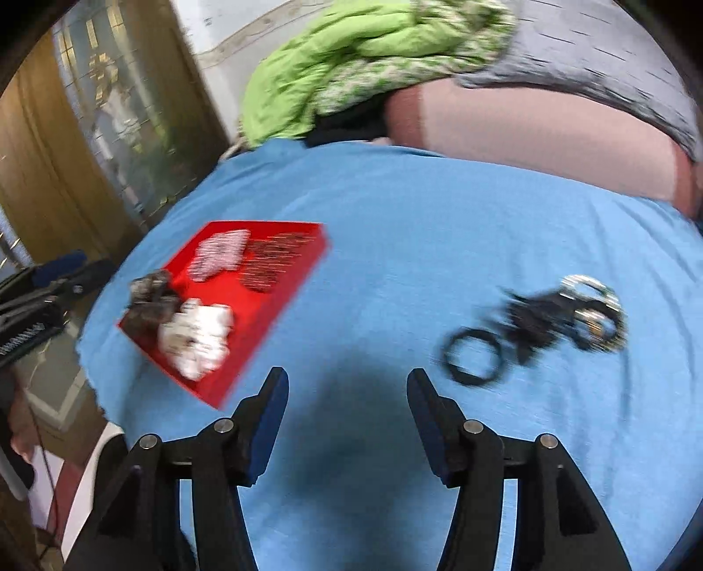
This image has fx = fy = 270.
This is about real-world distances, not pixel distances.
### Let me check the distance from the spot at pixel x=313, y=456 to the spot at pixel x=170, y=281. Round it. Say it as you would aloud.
Twenty-nine centimetres.

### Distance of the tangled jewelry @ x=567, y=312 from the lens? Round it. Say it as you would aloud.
Eighteen centimetres.

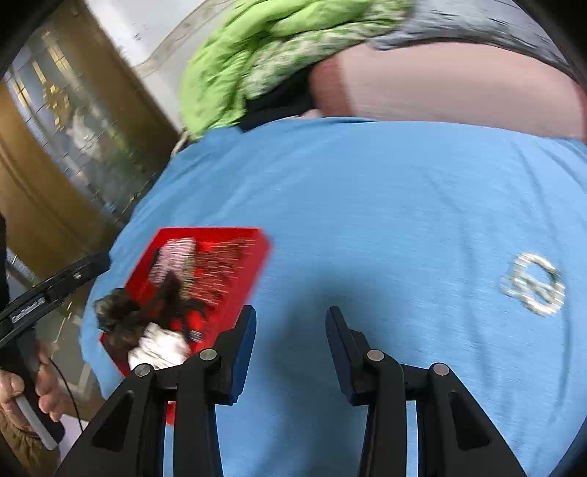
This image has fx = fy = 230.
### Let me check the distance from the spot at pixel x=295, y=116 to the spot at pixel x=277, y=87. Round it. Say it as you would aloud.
Ten centimetres.

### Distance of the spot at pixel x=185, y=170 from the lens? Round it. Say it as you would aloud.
Fifty-seven centimetres.

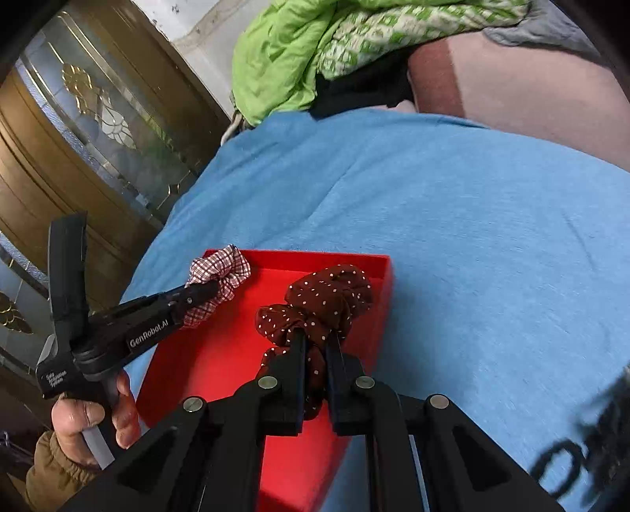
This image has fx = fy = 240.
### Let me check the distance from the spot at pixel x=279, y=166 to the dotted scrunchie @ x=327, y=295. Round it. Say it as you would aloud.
Thirty-five centimetres.

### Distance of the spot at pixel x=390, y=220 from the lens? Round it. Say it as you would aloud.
Twenty-five centimetres.

